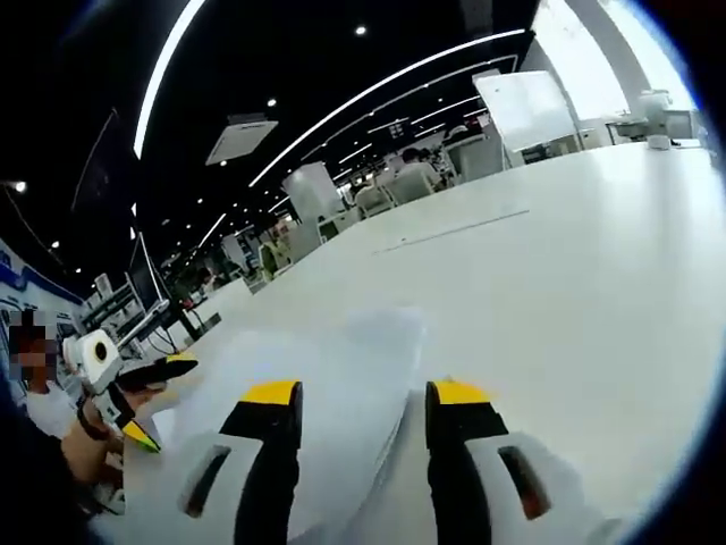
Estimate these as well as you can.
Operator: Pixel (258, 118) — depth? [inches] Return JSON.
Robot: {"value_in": 100.7}
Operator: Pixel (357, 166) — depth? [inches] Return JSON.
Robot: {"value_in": 214.4}
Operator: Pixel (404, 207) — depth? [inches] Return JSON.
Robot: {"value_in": 35.9}
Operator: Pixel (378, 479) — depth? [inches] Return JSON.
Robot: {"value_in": 3.2}
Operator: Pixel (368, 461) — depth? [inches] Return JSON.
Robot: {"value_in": 3.7}
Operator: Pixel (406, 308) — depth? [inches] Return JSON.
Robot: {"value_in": 8.8}
